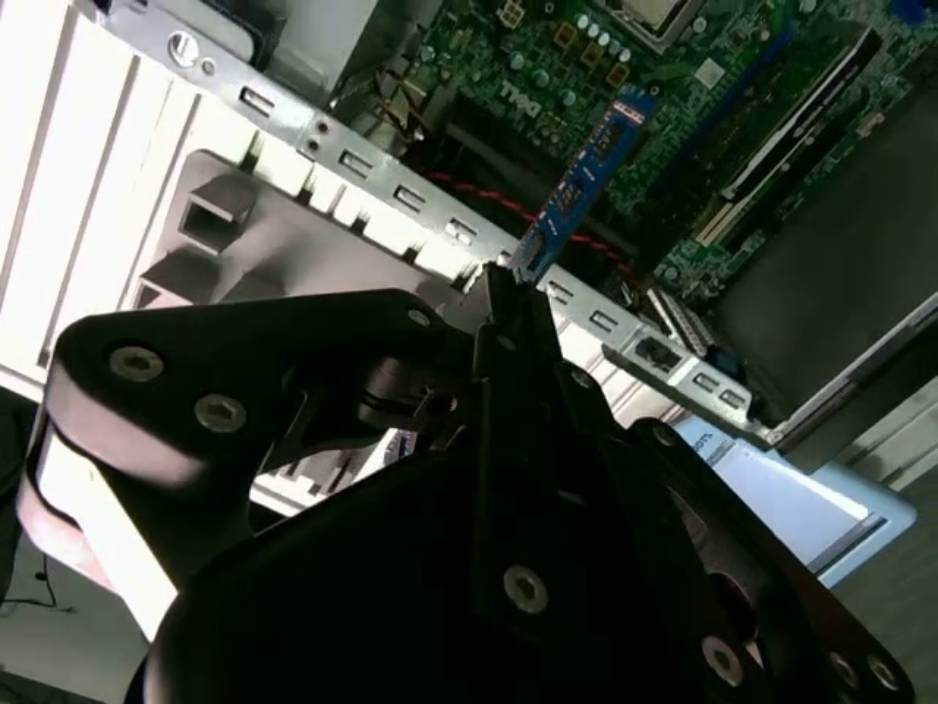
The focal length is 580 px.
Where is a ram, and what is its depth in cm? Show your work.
Position in the image: (589, 175)
Edge pixels: (519, 277), (644, 92)
Apparent size = √((644 − 519)² + (277 − 92)²) = 223 px
Real size ≈ 5.6 cm
Depth = focal length × real size ÷ apparent size = 580 × 5.6 ÷ 223 = 14.6 cm
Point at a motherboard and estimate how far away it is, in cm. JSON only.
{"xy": [689, 88], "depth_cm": 32.8}
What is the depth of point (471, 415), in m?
0.10
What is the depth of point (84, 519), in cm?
7.7
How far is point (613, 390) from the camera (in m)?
0.45
